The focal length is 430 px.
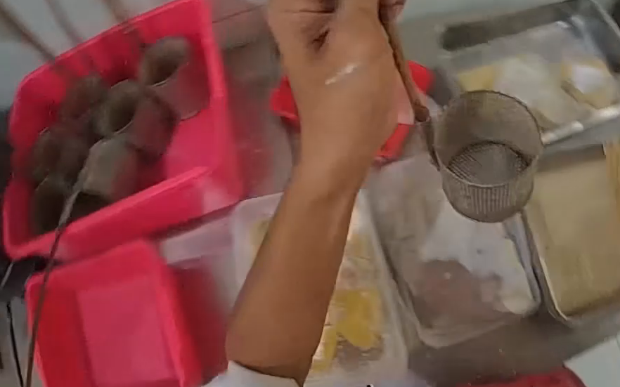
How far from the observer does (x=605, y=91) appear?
1.827 ft

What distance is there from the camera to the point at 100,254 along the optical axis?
608mm

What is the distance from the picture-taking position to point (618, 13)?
1517mm

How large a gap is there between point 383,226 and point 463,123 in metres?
0.178

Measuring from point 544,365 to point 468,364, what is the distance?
133 millimetres

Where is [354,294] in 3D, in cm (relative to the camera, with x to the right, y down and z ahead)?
(5.0, 12.4, 52.3)

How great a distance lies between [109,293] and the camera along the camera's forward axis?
1.997 feet

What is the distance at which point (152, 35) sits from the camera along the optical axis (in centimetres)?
63.3

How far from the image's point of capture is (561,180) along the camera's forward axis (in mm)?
535

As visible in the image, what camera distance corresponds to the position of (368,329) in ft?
1.666

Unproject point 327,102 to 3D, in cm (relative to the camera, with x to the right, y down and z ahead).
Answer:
(0.8, -4.4, 20.7)

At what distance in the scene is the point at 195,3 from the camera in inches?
24.15

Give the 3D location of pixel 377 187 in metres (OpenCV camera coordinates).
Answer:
(0.090, -0.008, 0.571)

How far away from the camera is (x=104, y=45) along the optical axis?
2.081 feet
